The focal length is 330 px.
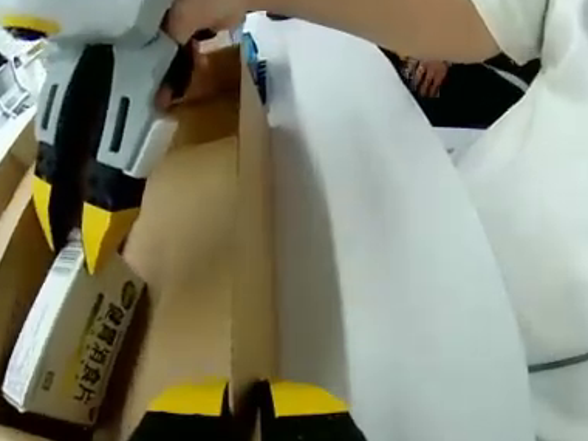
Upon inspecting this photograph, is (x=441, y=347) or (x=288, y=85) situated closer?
(x=441, y=347)

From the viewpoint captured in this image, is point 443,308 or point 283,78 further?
point 283,78

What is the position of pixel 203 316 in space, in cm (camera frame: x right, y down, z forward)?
(-5.4, 5.9, 18.8)

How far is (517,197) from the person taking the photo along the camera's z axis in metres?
0.184

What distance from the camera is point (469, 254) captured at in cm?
19.5

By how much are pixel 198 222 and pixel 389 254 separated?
0.453ft

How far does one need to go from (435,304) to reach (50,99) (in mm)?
252

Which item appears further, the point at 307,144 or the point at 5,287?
the point at 307,144

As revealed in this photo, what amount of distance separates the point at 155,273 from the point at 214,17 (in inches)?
6.76

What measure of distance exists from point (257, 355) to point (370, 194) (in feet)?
0.499

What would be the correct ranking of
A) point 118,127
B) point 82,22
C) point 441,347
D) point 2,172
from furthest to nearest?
1. point 2,172
2. point 441,347
3. point 118,127
4. point 82,22

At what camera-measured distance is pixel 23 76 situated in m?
2.411

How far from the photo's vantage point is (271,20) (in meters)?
0.563

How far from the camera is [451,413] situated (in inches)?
5.43

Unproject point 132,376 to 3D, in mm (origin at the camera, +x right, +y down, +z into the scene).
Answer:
(-97, 97, 166)

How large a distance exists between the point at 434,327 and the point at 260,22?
623 mm

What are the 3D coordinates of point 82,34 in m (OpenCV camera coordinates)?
(-0.082, -0.079, 0.097)

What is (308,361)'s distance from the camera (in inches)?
6.79

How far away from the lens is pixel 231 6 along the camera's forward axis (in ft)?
0.485

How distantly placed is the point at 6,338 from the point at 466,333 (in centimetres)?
27.4

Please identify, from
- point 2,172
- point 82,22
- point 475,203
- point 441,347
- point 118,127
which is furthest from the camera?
point 2,172

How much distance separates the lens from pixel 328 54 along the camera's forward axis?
40.7 cm

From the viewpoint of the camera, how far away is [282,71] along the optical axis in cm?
39.5
